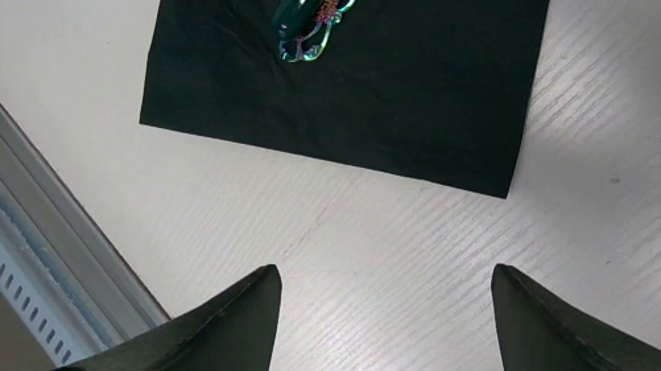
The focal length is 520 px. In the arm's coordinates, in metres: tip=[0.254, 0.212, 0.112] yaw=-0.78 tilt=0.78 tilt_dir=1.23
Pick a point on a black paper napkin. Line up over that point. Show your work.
Black paper napkin: at (418, 87)
Where the gripper would land: (472, 218)
Error right in the image ≈ -0.026 m
Error up in the image ≈ 0.060 m
Image right, in the arm's axes = (cos(yaw), sin(yaw)) = (cos(-0.78), sin(-0.78)) = (0.711, -0.703)
Image up, in the arm's axes = (-sin(yaw), cos(yaw)) = (0.703, 0.711)
Move = error right × image right + error up × image up = -0.026 × (0.711, -0.703) + 0.060 × (0.703, 0.711) = (0.024, 0.061) m
New position = tip + move = (0.254, 0.212) + (0.024, 0.061) = (0.278, 0.273) m
Distance to move = √(0.024² + 0.061²) = 0.066 m
Lined up already (within 0.02 m)? 0.066 ≥ 0.02, so no
